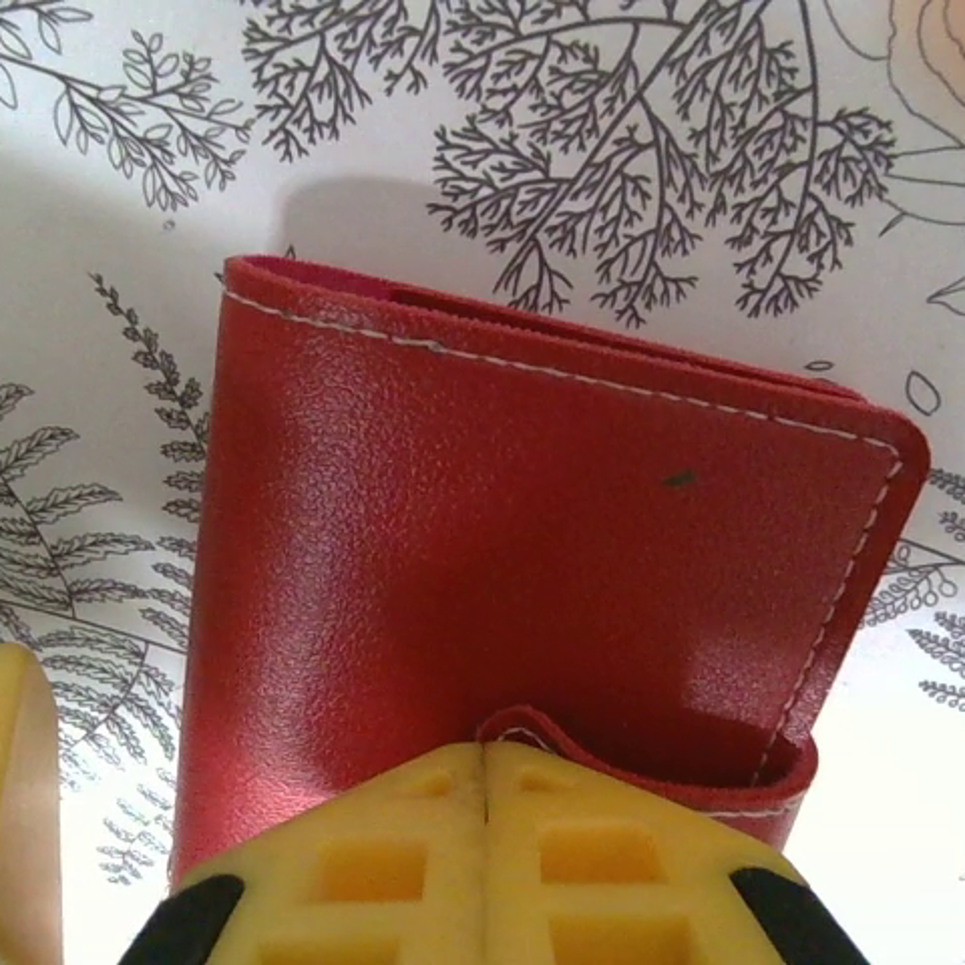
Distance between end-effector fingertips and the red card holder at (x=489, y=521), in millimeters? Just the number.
33
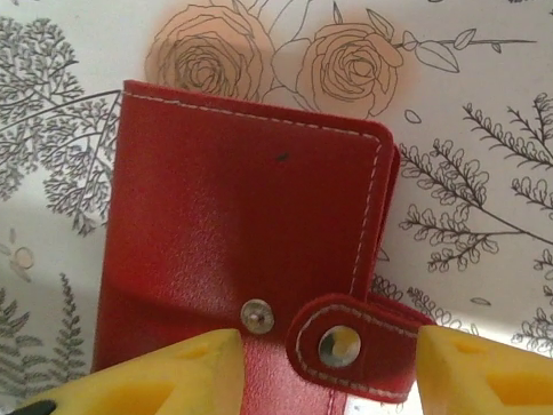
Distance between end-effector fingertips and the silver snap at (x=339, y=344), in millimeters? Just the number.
8
